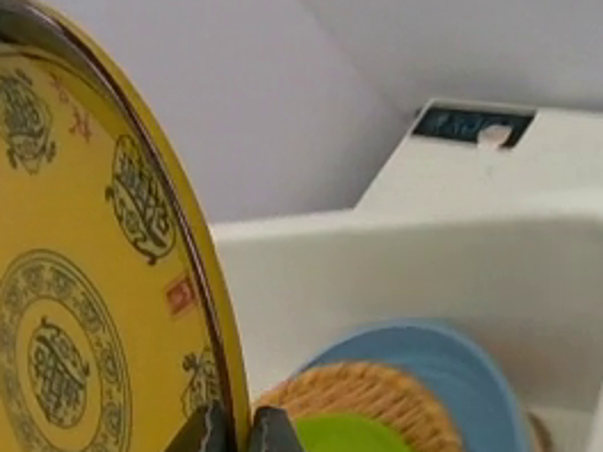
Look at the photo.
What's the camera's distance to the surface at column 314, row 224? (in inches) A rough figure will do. 17 in
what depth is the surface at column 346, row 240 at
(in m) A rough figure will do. 0.42 m
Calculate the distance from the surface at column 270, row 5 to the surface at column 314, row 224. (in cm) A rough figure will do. 30 cm
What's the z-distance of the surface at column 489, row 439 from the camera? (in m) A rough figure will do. 0.37 m
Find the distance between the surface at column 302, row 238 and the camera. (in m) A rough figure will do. 0.44 m
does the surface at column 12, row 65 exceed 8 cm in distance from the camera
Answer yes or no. yes
